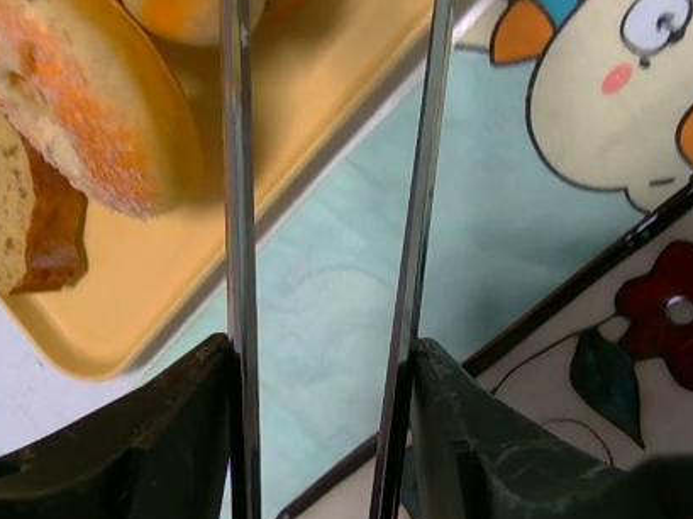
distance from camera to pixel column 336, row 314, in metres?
The distance between the lens and pixel column 336, row 314 is 0.244 m.
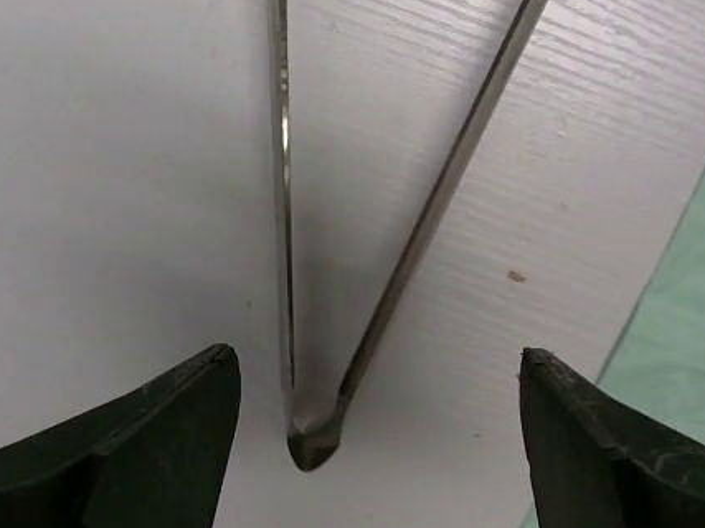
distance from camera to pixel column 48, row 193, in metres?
The distance between the lens and pixel column 48, row 193 is 0.233 m.
